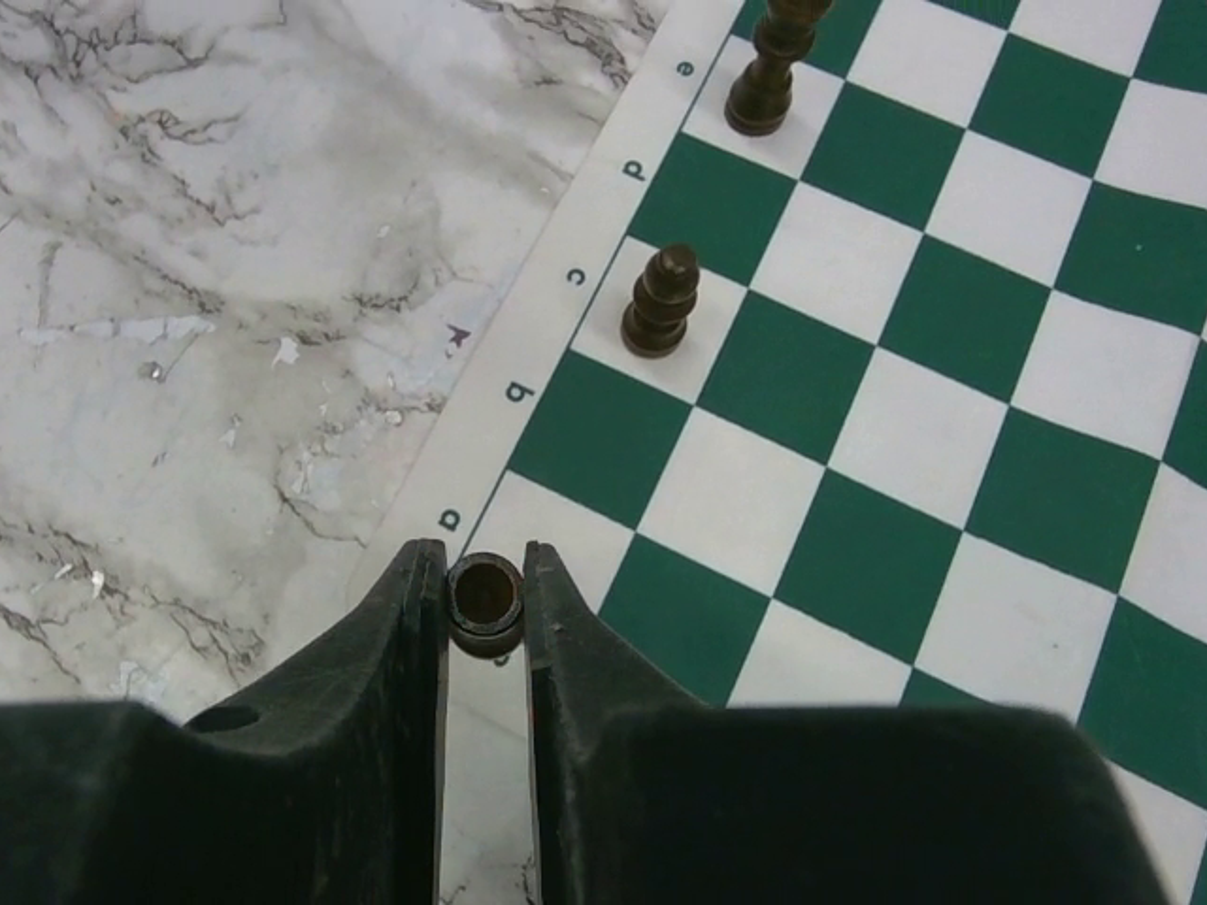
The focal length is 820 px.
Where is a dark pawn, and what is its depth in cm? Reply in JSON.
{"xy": [668, 281], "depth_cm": 18.4}
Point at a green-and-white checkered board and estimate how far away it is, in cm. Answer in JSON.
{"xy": [936, 494], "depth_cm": 20.8}
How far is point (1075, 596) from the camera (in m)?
0.20
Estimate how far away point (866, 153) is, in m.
0.23
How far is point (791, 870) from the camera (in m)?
0.03
